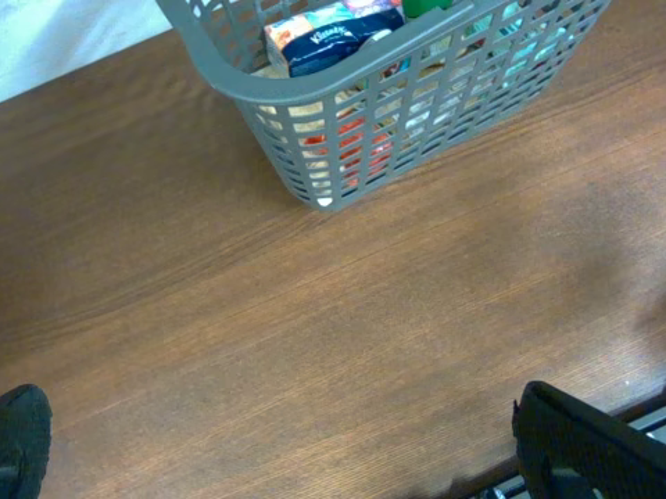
Q1. between the spot at 308,110 and the spot at 190,147 which is further from camera
A1. spot at 190,147

Q2. Can you tell how far the spot at 182,78 is from the camera in m? Just the number.
A2. 0.650

Q3. which one is more distant the spot at 620,386 or the spot at 586,205
A3. spot at 586,205

Q4. Tell me: the spot at 547,437 or the spot at 661,268, which is nearer the camera?
A4. spot at 547,437

Q5. Estimate the true distance between the spot at 620,386 and the spot at 190,147. I need it in m. Just the number.
A5. 0.570

